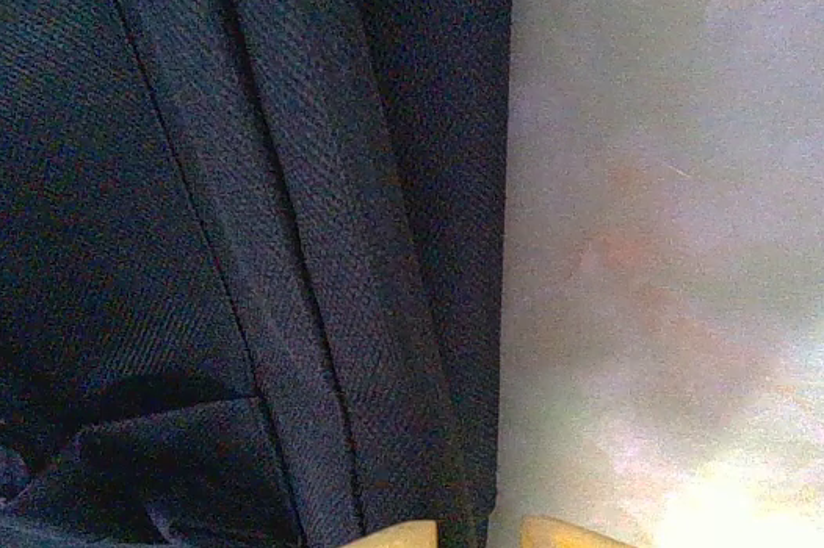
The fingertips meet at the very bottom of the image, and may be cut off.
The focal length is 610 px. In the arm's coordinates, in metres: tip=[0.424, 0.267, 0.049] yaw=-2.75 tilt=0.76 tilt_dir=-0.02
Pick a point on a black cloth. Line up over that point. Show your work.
Black cloth: pixel (235, 133)
Spot straight below the gripper: (593, 473)
Error right in the image ~ -0.035 m
Error up in the image ~ 0.063 m
Image right, in the arm's axes = (cos(yaw), sin(yaw)) = (cos(-2.75), sin(-2.75)) = (-0.924, -0.382)
Image up, in the arm's axes = (-sin(yaw), cos(yaw)) = (0.382, -0.924)
Move = error right * image right + error up * image up = -0.035 * (-0.924, -0.382) + 0.063 * (0.382, -0.924) = (0.056, -0.045) m
New position = tip + move = (0.424, 0.267) + (0.056, -0.045) = (0.480, 0.222) m
Distance to move = sqrt(0.056**2 + (-0.045)**2) = 0.072 m
Lined up to begin with (within 0.02 m)? 0.072 >= 0.02, so no
